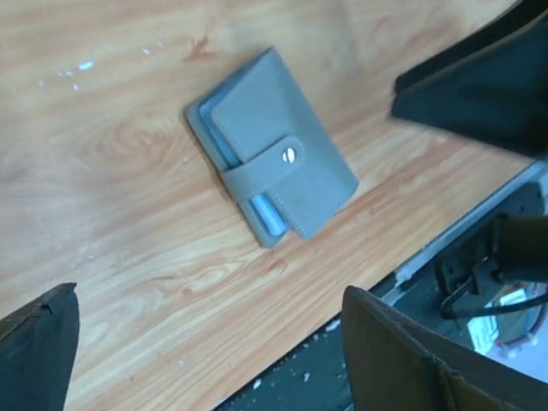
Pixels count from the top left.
Need the camera-distance difference: pixel (439,253) minus pixel (42,277). Answer in cm. Number only.
=> 22.6
Note to self: check how much farther pixel (502,204) is from the camera than pixel (54,42). Answer in cm. Number only.
=> 28.2
In this photo, does pixel (348,51) lie less than 54 centimetres from the point the shot was taken from? Yes or no?
=> yes
Camera distance of pixel (10,61) (cm)? Number only.
=> 24.3
How far off is pixel (214,290) from whoever took this picture (cm)? Number only.
=> 31.8
distance pixel (502,204) and pixel (10,61)
Answer in cm. Number only.
=> 46.2
